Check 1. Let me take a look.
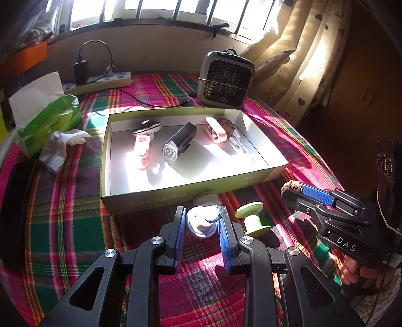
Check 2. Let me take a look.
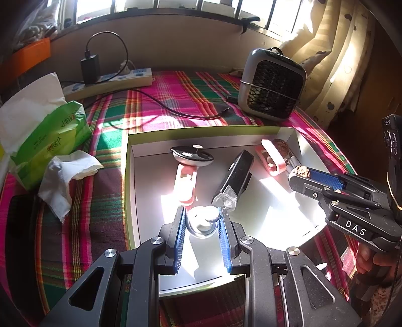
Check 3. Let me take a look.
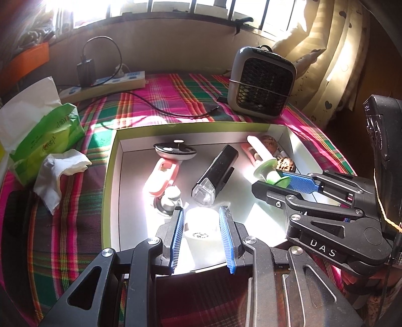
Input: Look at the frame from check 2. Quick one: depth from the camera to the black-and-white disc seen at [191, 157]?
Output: 14.6 centimeters
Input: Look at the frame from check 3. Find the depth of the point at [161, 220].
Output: 13.1 centimeters
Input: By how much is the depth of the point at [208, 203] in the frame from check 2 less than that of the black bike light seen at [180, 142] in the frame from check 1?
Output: 4.5 centimeters
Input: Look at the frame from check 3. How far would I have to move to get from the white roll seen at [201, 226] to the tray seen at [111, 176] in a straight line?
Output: 8.9 centimeters
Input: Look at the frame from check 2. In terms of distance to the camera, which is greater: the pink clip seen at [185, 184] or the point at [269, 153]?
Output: the point at [269, 153]
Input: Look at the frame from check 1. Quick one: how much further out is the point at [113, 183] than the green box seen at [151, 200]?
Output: 2.1 centimeters
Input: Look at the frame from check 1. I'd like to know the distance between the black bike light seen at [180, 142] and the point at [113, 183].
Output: 9.7 centimeters
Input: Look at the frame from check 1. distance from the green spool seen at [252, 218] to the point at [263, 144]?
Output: 14.5 centimeters
